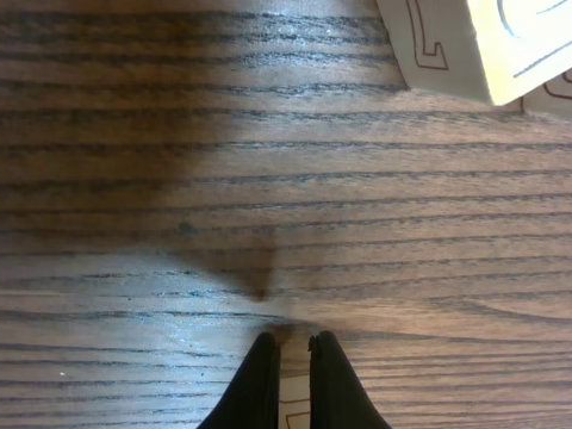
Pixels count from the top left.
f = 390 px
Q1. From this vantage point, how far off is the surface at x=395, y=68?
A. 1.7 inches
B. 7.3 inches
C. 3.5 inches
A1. C.

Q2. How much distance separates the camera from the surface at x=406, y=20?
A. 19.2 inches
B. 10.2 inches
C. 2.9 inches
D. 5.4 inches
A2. C.

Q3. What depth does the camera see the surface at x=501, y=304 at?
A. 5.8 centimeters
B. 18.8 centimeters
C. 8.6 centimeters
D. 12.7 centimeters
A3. D.

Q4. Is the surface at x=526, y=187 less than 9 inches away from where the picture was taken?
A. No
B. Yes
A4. B.

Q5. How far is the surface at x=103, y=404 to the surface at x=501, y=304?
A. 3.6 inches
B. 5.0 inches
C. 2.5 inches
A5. B.

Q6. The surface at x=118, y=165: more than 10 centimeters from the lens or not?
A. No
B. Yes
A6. A.

